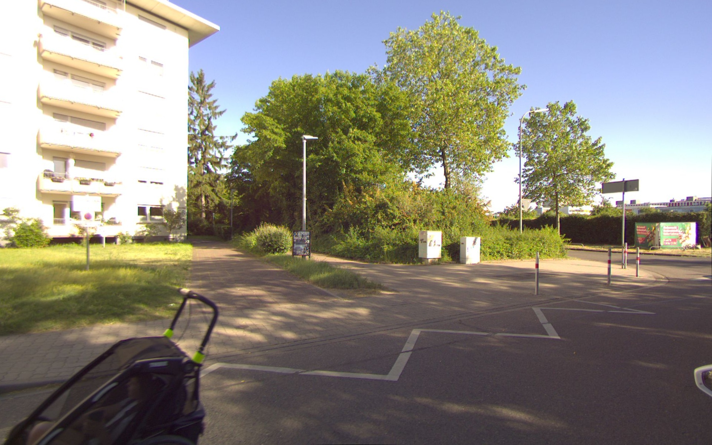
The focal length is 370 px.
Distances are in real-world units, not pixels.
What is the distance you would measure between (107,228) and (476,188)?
23.8 metres

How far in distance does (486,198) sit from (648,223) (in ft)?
46.8

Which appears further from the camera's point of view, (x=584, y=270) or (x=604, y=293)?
(x=584, y=270)

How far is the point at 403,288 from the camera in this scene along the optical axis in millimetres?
8440

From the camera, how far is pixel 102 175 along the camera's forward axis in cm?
2617

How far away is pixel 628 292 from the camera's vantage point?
8221mm

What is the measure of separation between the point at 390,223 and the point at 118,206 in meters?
21.2

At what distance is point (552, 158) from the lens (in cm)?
2818

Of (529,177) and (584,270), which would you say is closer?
(584,270)

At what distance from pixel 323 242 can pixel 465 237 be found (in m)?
9.41

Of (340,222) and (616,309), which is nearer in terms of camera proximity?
(616,309)

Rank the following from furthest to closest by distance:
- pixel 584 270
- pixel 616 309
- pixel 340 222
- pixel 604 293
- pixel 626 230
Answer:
pixel 626 230, pixel 340 222, pixel 584 270, pixel 604 293, pixel 616 309

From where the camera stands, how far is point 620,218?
104 ft

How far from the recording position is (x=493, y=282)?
938 centimetres

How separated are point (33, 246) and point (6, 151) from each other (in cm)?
602

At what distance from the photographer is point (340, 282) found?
29.5 feet

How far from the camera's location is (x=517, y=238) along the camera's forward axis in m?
17.2

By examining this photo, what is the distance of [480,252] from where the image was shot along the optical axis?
15.9 meters

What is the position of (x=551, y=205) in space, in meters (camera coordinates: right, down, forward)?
(17.34, -1.70, 32.85)

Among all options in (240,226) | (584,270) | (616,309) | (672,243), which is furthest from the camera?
(240,226)

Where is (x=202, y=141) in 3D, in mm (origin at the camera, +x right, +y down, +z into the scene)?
(-18499, -9494, 43324)

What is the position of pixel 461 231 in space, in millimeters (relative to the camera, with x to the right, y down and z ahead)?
(4555, 291, 16263)

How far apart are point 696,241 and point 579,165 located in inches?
394
